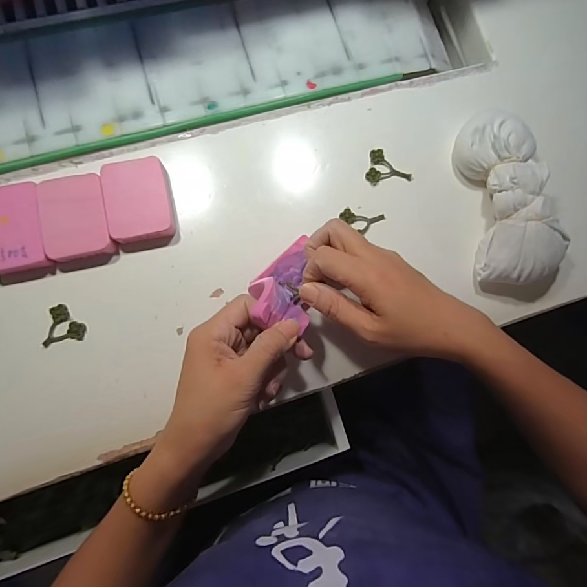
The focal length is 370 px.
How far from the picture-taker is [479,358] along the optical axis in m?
0.259

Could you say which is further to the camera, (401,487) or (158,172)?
(401,487)

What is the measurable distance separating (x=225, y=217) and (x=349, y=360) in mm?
525

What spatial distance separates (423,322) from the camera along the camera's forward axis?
0.256 metres

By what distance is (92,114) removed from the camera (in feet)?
1.100

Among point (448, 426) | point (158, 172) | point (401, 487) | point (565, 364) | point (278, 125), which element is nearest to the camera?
point (158, 172)

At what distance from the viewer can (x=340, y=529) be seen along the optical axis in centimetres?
26.9

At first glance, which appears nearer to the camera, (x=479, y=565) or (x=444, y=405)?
(x=479, y=565)

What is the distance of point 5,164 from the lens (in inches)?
13.04

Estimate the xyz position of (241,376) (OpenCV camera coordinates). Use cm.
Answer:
(-3.3, 5.4, 25.0)

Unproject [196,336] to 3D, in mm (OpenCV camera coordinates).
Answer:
(-68, 30, 268)

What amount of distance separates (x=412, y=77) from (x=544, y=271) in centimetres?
23.0

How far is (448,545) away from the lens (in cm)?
25.5

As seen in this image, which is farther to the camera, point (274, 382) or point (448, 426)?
point (448, 426)

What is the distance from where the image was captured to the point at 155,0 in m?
0.354

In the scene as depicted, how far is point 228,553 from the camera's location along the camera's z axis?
266 mm

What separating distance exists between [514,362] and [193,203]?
0.626 metres

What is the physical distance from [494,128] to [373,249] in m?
0.181

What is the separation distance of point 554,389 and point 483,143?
0.220 meters

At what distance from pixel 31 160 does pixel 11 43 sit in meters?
0.114

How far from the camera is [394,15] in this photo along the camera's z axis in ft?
1.195

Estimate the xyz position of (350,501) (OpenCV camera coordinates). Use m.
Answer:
(0.051, 0.179, 0.329)

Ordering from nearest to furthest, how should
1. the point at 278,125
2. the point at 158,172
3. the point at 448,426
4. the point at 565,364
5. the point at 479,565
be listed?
the point at 479,565
the point at 158,172
the point at 448,426
the point at 278,125
the point at 565,364
